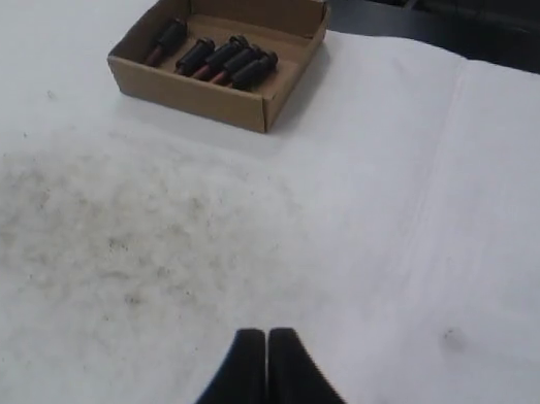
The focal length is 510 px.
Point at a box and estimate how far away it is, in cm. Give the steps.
Location: (289, 28)
Opposite edges: (136, 23), (303, 71)
Apparent span = √((303 − 136)² + (71 − 23)²) = 174 px
Real span ≈ 16.6 cm
Depth = focal length × real span ÷ apparent span = 510 × 16.6 ÷ 174 = 48.7 cm
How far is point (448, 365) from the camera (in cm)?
31.6
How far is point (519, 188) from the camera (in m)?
0.398
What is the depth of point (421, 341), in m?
0.326
